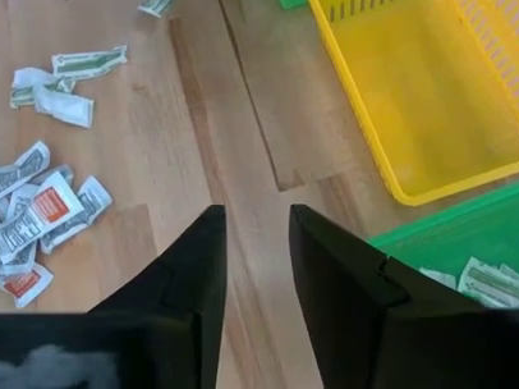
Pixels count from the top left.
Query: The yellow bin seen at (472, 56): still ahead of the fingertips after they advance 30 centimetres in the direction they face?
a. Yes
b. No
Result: b
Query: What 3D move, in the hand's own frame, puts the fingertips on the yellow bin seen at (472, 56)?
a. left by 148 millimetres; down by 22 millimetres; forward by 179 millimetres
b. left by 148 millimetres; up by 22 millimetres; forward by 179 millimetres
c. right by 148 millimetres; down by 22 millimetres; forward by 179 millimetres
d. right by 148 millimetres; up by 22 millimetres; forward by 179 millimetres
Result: d
